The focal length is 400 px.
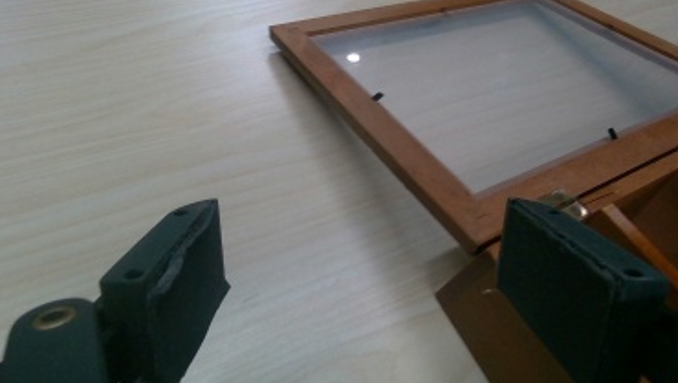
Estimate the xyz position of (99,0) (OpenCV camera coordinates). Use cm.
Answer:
(-16.3, -13.0, 26.2)

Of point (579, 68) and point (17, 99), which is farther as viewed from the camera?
point (579, 68)

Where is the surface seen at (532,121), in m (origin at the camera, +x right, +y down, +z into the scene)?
(0.131, -0.047, 0.276)

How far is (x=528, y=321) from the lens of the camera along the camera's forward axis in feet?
0.284

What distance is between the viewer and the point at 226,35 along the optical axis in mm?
266

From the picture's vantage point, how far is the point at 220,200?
196 millimetres

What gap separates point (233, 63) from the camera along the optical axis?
0.252m

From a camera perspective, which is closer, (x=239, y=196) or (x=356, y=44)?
(x=239, y=196)

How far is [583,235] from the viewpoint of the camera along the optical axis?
0.078m

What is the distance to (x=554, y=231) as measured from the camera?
0.264 ft

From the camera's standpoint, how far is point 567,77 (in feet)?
1.028

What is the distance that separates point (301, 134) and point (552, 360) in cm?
16.1

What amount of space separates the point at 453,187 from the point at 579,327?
0.334 feet

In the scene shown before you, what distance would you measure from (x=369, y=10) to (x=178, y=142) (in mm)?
176

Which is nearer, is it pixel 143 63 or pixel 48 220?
pixel 48 220

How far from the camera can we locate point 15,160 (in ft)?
0.609

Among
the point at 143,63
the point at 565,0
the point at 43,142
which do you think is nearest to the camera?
the point at 43,142

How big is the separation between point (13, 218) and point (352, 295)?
6.17 inches

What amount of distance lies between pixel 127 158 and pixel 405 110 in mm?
166

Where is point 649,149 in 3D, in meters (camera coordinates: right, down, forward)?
(0.154, -0.021, 0.203)

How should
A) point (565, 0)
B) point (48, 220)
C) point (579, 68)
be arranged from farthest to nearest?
point (565, 0) > point (579, 68) > point (48, 220)

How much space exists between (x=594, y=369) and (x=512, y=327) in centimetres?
8.6

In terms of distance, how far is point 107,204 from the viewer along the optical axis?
0.182 m
